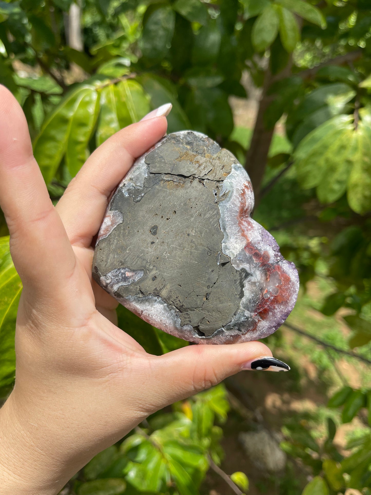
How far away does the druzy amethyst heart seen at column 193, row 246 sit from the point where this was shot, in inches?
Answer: Roughly 9.1in.
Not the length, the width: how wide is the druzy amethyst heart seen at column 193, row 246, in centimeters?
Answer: The druzy amethyst heart seen at column 193, row 246: about 9.3cm.
